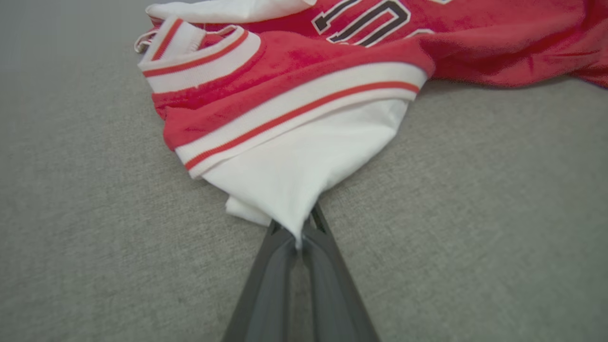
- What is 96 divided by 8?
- 96 divided by 8 is 12.
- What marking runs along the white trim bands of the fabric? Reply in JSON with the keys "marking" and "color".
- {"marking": "stripe", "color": "red"}
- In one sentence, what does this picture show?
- It shows a dark two-fingered gripper at the corner of a rumpled red and white sports jersey on a grey surface.
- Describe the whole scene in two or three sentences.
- A crumpled red and white jersey lies on a plain grey surface, filling much of the upper part of the view. Two dark gripper fingers reach in from the bottom and meet at a white corner of the fabric.
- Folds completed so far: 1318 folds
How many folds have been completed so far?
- So far, 1318 folds have been completed.
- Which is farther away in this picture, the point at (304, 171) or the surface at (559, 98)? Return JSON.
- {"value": "surface at (559, 98)"}
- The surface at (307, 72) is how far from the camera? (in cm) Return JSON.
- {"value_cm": 12.1}
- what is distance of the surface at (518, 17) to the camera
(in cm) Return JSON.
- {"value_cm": 16.1}
